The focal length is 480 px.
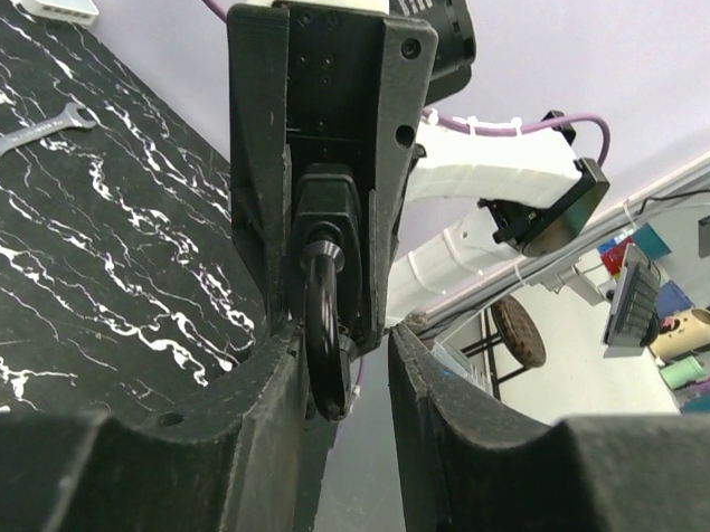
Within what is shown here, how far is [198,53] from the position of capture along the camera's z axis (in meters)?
0.748

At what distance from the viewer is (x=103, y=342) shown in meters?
0.478

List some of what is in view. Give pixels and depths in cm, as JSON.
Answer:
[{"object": "silver wrench", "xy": [24, 132], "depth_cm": 53.1}]

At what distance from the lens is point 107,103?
0.660m

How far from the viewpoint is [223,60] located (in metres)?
0.751

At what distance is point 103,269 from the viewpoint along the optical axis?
20.51 inches

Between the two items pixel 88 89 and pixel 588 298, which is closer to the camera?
pixel 88 89

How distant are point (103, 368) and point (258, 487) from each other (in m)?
0.465

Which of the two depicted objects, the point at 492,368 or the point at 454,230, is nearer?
the point at 454,230

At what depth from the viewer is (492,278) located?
0.906m

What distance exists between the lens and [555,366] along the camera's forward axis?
2.738 metres

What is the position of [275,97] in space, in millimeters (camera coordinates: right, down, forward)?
(-29, -61, 174)

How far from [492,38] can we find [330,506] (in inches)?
26.53

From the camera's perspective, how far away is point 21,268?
454 millimetres

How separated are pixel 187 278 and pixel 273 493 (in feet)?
1.853

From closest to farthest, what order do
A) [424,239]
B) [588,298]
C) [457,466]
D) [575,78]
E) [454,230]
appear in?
1. [457,466]
2. [454,230]
3. [575,78]
4. [424,239]
5. [588,298]

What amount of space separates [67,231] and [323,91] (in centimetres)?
43.1

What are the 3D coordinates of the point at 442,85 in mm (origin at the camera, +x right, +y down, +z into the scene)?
(54, -112, 301)
